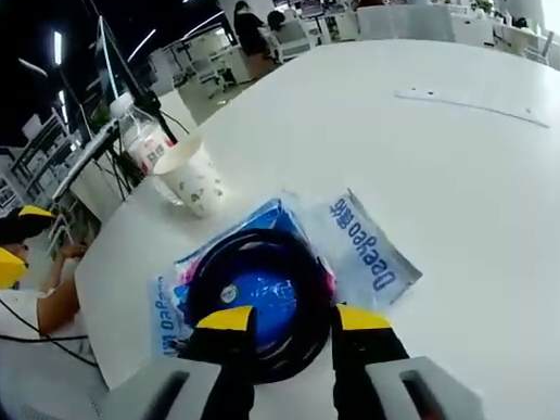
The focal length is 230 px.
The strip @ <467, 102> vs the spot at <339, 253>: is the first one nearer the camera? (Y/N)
N
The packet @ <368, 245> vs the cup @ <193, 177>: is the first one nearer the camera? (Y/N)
Y
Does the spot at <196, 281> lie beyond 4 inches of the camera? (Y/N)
Y
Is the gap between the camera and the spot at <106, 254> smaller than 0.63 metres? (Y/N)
Y
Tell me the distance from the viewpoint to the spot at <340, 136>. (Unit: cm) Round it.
Estimated at 29 centimetres.
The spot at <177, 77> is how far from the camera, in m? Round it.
Looks like 4.02 metres.
